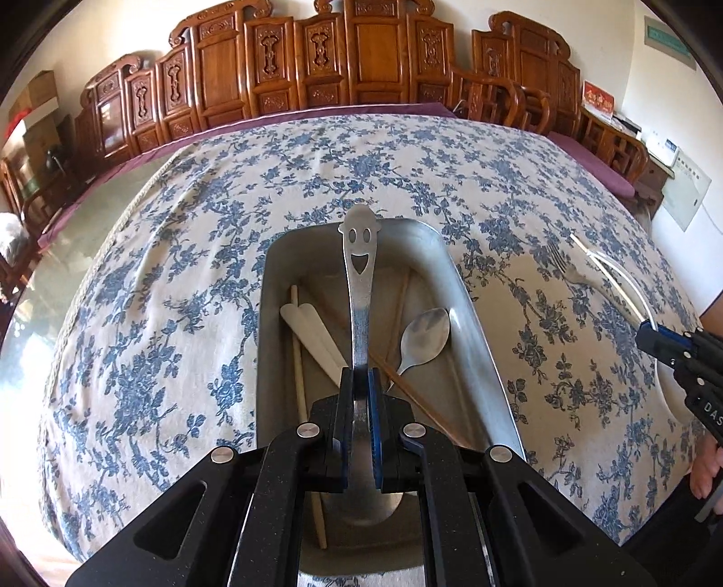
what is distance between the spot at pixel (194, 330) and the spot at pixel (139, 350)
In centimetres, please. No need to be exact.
approximately 6 centimetres
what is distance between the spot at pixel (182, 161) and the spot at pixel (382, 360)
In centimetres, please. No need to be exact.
approximately 57 centimetres
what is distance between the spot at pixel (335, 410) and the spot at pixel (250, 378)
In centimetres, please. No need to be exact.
approximately 11 centimetres
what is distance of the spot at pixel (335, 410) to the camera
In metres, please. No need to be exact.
approximately 0.09 metres
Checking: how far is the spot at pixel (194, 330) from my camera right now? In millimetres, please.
approximately 205 millimetres
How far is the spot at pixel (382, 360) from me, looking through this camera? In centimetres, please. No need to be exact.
approximately 19 centimetres
